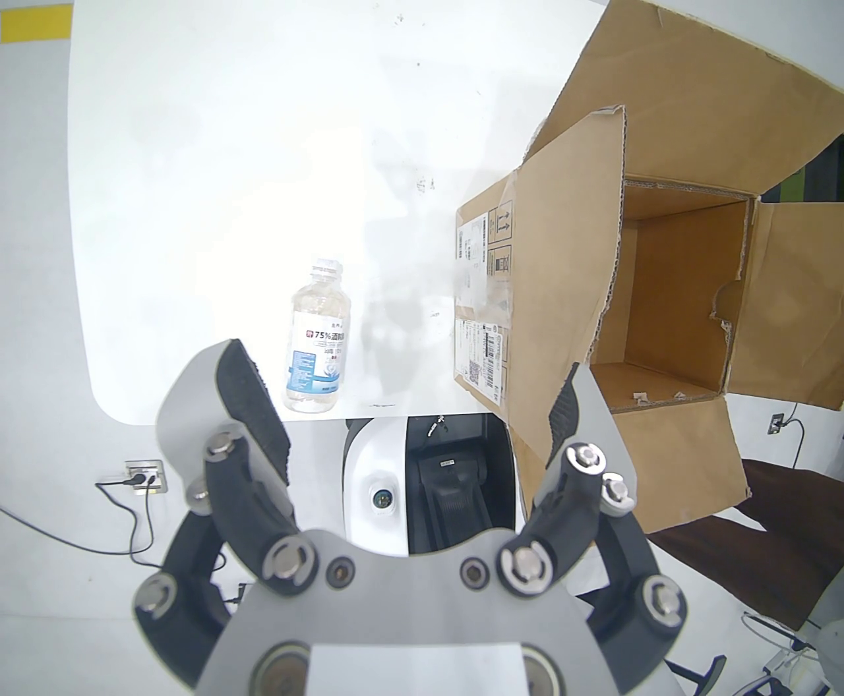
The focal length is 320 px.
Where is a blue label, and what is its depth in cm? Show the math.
Location: (316, 336)
Edges: (311, 394), (320, 315)
Apparent size = √((320 - 311)² + (394 - 315)²) = 80 px
Real size ≈ 9.1 cm
Depth = focal length · real size / apparent size = 320 · 9.1 / 80 = 36.4 cm
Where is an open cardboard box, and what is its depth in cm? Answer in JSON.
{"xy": [667, 296], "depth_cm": 43.1}
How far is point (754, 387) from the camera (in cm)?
36.7
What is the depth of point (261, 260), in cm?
37.8
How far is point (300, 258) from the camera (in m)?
0.387
